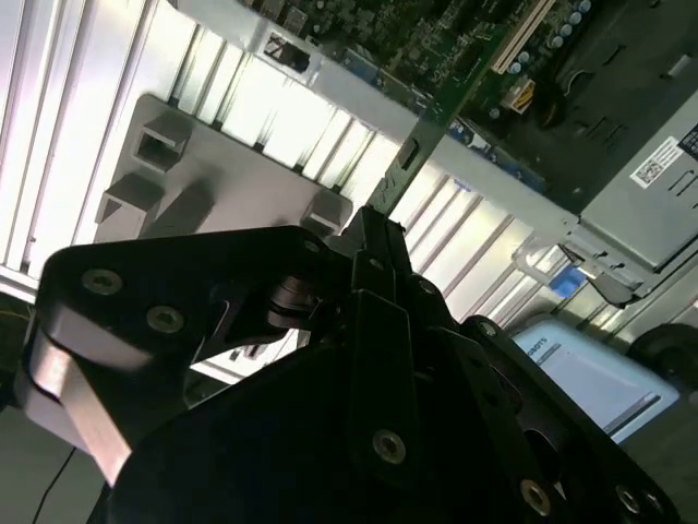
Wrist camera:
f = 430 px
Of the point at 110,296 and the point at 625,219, the point at 625,219 is lower.
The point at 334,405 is 32.8 centimeters above the tabletop.
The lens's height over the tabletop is 38.0 centimeters.
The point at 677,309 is 0.0 centimeters above the tabletop.
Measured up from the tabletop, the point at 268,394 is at 33.0 centimeters.
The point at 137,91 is 0.0 centimeters above the tabletop.
